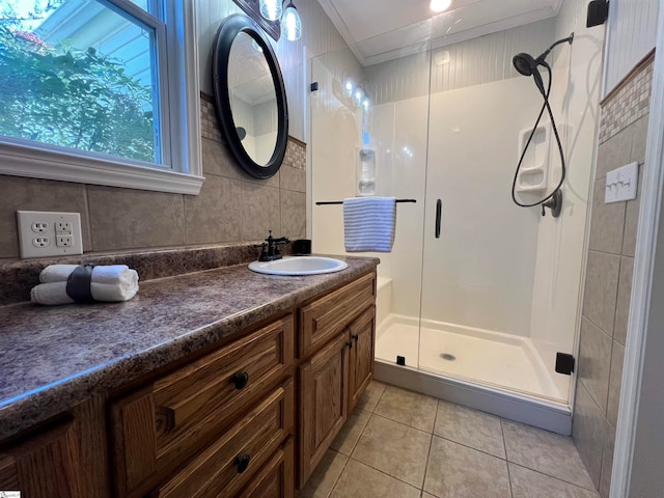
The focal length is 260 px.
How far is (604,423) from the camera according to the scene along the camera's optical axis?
1031 mm

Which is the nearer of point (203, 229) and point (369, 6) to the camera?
point (203, 229)

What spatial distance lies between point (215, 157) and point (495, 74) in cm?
228

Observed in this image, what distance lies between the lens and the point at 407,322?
247cm

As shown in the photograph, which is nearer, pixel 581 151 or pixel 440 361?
pixel 581 151

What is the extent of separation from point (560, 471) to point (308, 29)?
2708 mm

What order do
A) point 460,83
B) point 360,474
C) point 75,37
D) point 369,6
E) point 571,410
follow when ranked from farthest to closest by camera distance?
point 460,83 > point 369,6 > point 571,410 > point 360,474 > point 75,37

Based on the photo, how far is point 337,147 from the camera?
216 cm

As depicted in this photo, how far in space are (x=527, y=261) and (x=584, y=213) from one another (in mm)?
898

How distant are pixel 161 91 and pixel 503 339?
2721 mm

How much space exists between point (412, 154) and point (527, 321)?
170 cm

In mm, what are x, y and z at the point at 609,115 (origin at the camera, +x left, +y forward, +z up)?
(-1175, 1111, 565)

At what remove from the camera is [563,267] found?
1550 mm

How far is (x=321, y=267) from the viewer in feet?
4.42

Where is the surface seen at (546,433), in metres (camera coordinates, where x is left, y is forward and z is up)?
(-1.10, 1.35, -0.95)

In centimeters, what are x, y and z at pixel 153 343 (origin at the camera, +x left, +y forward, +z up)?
(30, 44, -16)

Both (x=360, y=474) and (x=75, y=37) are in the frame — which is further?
(x=360, y=474)

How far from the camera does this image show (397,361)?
1.75 m

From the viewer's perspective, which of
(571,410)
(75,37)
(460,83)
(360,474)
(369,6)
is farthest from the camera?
(460,83)

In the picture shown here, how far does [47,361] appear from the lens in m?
0.38

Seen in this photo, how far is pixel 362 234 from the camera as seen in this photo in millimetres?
1604

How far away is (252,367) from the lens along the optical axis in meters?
0.65

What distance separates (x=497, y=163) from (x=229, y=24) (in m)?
2.09
